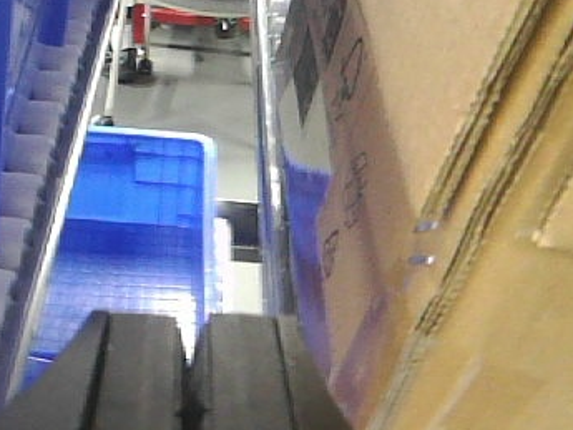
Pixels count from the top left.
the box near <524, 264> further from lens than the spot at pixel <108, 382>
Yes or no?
yes

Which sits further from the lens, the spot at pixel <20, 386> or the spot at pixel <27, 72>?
the spot at pixel <27, 72>

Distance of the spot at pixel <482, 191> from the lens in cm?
20.0 centimeters

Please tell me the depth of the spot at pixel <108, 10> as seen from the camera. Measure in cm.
61.8 centimeters

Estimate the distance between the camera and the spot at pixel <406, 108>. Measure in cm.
24.4 centimeters

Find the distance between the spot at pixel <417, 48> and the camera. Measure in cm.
24.2 centimeters

